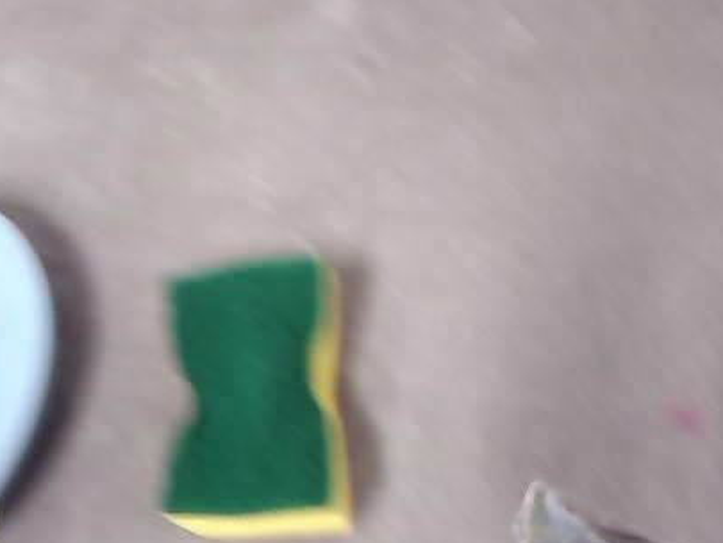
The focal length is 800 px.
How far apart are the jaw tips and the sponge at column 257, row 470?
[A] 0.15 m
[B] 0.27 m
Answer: [A]
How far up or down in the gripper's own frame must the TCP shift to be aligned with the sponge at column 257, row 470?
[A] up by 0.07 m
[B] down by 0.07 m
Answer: [B]
